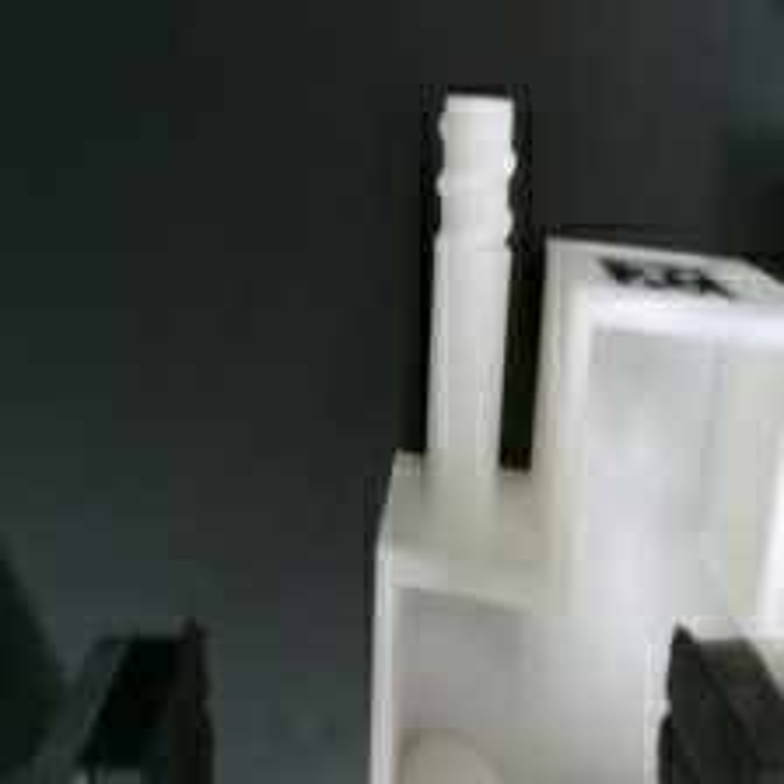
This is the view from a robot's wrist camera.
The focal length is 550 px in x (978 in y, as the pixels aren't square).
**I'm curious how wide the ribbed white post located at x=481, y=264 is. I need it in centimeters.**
The ribbed white post located at x=481, y=264: about 1.3 cm.

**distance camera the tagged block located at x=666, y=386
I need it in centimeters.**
I'd say 12.0 cm.

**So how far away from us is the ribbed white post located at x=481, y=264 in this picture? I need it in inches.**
Maybe 4.0 in.

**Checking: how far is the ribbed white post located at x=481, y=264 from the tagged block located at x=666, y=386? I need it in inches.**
Estimated: 1.9 in.

